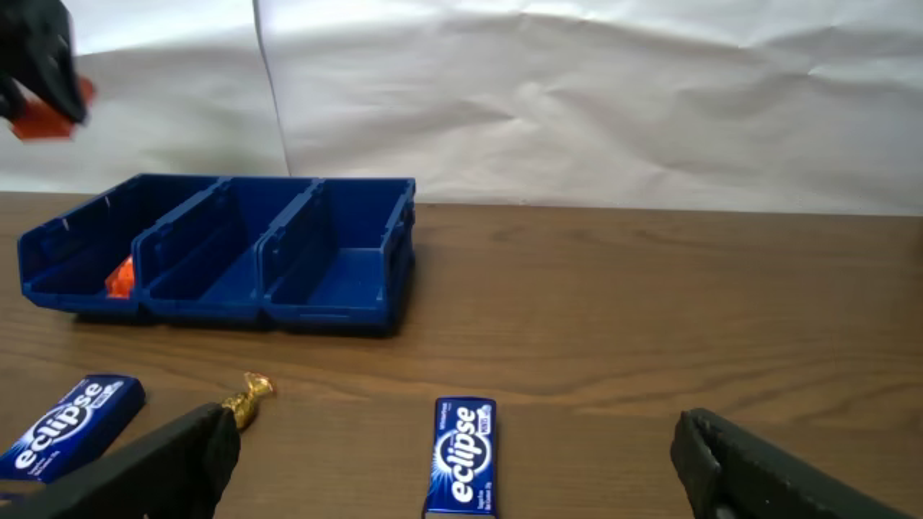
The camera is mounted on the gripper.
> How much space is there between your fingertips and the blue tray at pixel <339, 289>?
36.8cm
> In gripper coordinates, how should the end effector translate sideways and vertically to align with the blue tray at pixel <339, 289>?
11.9cm to the left and 16.0cm down
